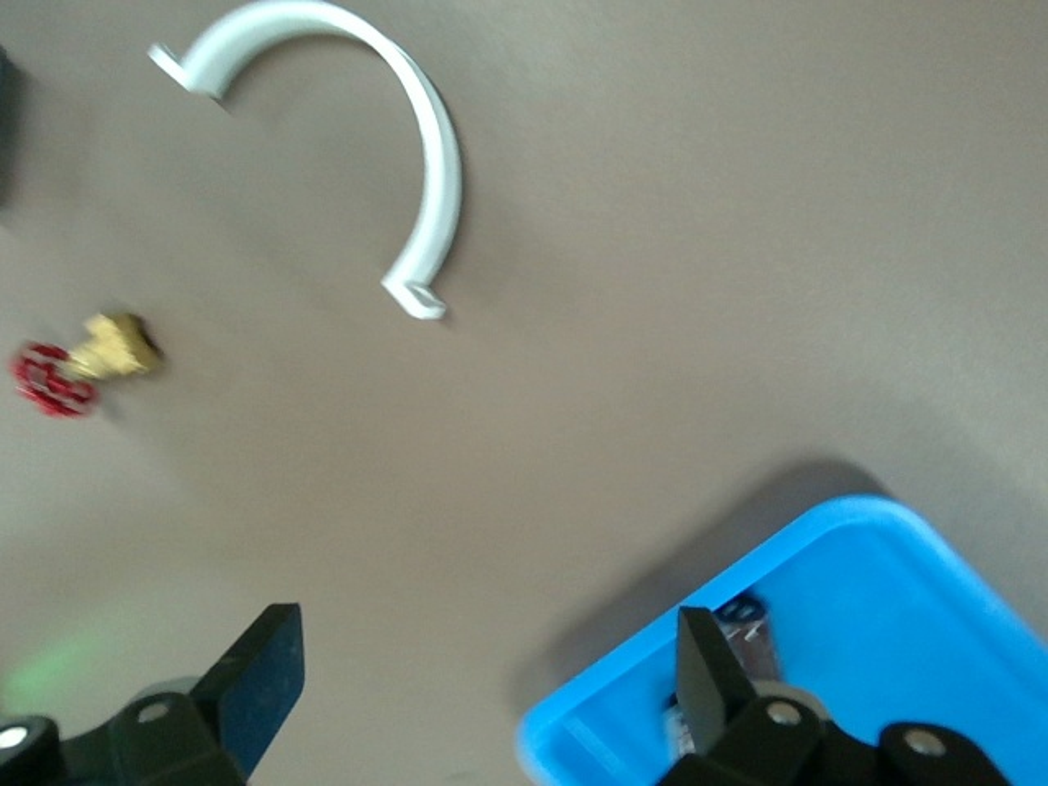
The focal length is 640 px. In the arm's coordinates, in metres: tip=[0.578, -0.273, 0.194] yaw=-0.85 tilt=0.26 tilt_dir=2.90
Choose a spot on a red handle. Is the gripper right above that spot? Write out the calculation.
Red handle: pixel (46, 379)
Going straight down, the gripper lands at: (587, 429)
Error right in the image: about -0.335 m
Error up in the image: about 0.024 m
Image right, in the arm's axes = (cos(yaw), sin(yaw)) = (cos(-0.85), sin(-0.85)) = (0.660, -0.751)
Image up, in the arm's axes = (-sin(yaw), cos(yaw)) = (0.751, 0.660)
Move = error right * image right + error up * image up = -0.335 * (0.660, -0.751) + 0.024 * (0.751, 0.660) = (-0.203, 0.267) m
New position = tip + move = (0.578, -0.273) + (-0.203, 0.267) = (0.375, -0.006) m
Distance to move = sqrt((-0.203)^2 + 0.267^2) = 0.335 m
Lined up (within 0.02 m)? 0.335 >= 0.02, so no
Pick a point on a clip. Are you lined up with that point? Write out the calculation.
Clip: pixel (439, 161)
Going straight down, the gripper lands at: (587, 429)
Error right in the image: about -0.069 m
Error up in the image: about 0.139 m
Image right, in the arm's axes = (cos(yaw), sin(yaw)) = (cos(-0.85), sin(-0.85)) = (0.660, -0.751)
Image up, in the arm's axes = (-sin(yaw), cos(yaw)) = (0.751, 0.660)
Move = error right * image right + error up * image up = -0.069 * (0.660, -0.751) + 0.139 * (0.751, 0.660) = (0.059, 0.144) m
New position = tip + move = (0.578, -0.273) + (0.059, 0.144) = (0.637, -0.129) m
Distance to move = sqrt(0.059^2 + 0.144^2) = 0.156 m
Lined up (within 0.02 m)? 0.156 >= 0.02, so no
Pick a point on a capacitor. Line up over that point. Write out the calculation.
Capacitor: pixel (744, 632)
Going straight down, the gripper lands at: (587, 429)
Error right in the image: about 0.086 m
Error up in the image: about -0.098 m
Image right, in the arm's axes = (cos(yaw), sin(yaw)) = (cos(-0.85), sin(-0.85)) = (0.660, -0.751)
Image up, in the arm's axes = (-sin(yaw), cos(yaw)) = (0.751, 0.660)
Move = error right * image right + error up * image up = 0.086 * (0.660, -0.751) + (-0.098) * (0.751, 0.660) = (-0.017, -0.129) m
New position = tip + move = (0.578, -0.273) + (-0.017, -0.129) = (0.561, -0.402) m
Distance to move = sqrt((-0.017)^2 + (-0.129)^2) = 0.130 m
Already lined up (within 0.02 m)? 0.130 >= 0.02, so no
